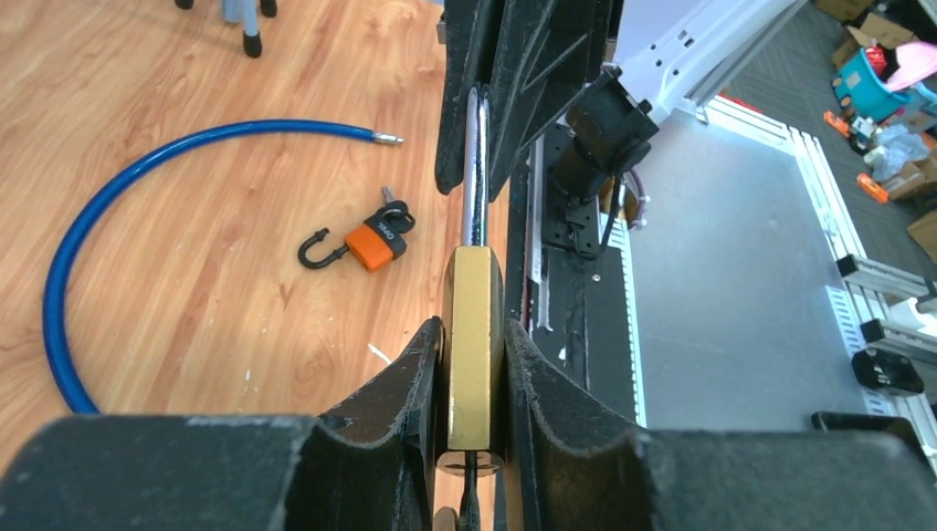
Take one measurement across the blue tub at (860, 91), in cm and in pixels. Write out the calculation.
True size ≈ 45.9 cm
Edges: (841, 68), (890, 115)
Size in the image = sqrt((890 - 841)^2 + (115 - 68)^2) = 68 px
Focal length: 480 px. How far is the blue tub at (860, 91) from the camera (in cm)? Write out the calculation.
Distance from the camera = focal length * true size / size in the image = 480 * 45.9 / 68 = 324.0 cm
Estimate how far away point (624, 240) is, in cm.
59.0
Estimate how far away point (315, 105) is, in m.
0.527
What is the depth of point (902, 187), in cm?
270.1
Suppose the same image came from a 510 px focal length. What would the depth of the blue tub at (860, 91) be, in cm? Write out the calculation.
Distance from the camera = focal length * true size / size in the image = 510 * 45.9 / 68 = 344.2 cm
